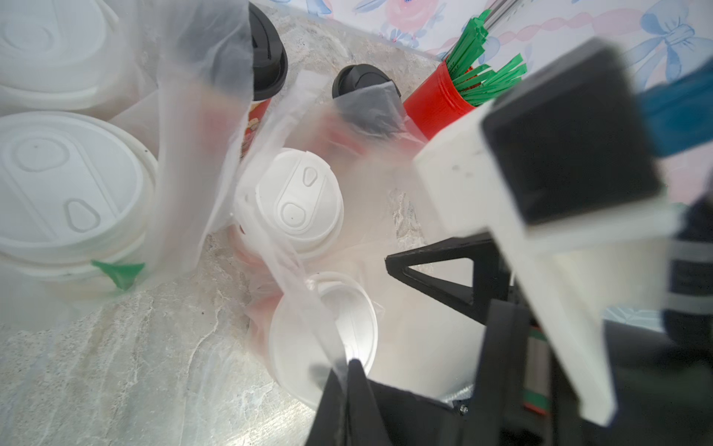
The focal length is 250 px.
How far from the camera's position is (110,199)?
0.136m

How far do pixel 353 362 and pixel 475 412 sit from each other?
0.040 m

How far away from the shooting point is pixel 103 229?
131 millimetres

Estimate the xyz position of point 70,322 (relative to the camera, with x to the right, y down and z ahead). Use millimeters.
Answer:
(-270, 86, 239)

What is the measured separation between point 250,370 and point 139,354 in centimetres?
11.6

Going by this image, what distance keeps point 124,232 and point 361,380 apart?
148 millimetres

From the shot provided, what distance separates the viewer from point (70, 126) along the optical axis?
0.445 ft

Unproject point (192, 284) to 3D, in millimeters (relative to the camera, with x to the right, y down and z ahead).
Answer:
(-188, 64, 297)

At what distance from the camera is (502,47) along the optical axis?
66.3 cm

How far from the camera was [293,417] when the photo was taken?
12.41 inches

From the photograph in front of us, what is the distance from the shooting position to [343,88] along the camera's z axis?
26.1 centimetres

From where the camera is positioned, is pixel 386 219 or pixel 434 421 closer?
pixel 434 421

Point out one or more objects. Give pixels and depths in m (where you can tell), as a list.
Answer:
- black-lidded cup (263, 70): 0.205 m
- thin clear plastic carrier bag (300, 293)

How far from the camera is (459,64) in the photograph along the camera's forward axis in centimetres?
41.4

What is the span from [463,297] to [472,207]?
12.1 cm

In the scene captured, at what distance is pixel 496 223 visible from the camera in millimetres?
66

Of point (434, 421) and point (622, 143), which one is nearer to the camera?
point (622, 143)

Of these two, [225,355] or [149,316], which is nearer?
[149,316]
